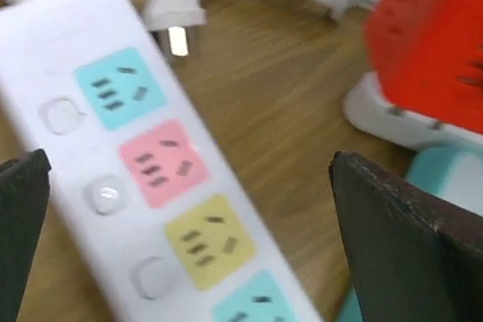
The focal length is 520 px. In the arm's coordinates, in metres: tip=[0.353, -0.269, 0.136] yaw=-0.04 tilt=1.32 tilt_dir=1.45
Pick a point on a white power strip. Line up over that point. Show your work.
White power strip: at (167, 215)
Where the gripper would land: (134, 221)
Error right in the picture ≈ 0.016 m
Error up in the picture ≈ 0.004 m
Picture right, in the arm's axes = (cos(yaw), sin(yaw)) = (cos(-0.04), sin(-0.04)) = (0.999, -0.040)
Picture up, in the arm's axes = (-sin(yaw), cos(yaw)) = (0.040, 0.999)
Move = error right * picture right + error up * picture up = 0.016 * (0.999, -0.040) + 0.004 * (0.040, 0.999) = (0.016, 0.003) m
New position = tip + move = (0.353, -0.269) + (0.016, 0.003) = (0.369, -0.266) m
Length of the move = sqrt(0.016^2 + 0.003^2) = 0.016 m
Lined up to begin with (within 0.02 m)? 0.016 < 0.02, so yes
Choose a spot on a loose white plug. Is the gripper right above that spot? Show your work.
Loose white plug: at (175, 19)
Where the gripper would land: (134, 221)
Error right in the picture ≈ 0.015 m
Error up in the picture ≈ 0.105 m
Picture right, in the arm's axes = (cos(yaw), sin(yaw)) = (cos(-0.04), sin(-0.04)) = (0.999, -0.040)
Picture up, in the arm's axes = (-sin(yaw), cos(yaw)) = (0.040, 0.999)
Move = error right * picture right + error up * picture up = 0.015 * (0.999, -0.040) + 0.105 * (0.040, 0.999) = (0.019, 0.104) m
New position = tip + move = (0.353, -0.269) + (0.019, 0.104) = (0.372, -0.165) m
Length of the move = sqrt(0.019^2 + 0.104^2) = 0.106 m
Lined up (within 0.02 m)? 0.106 >= 0.02, so no
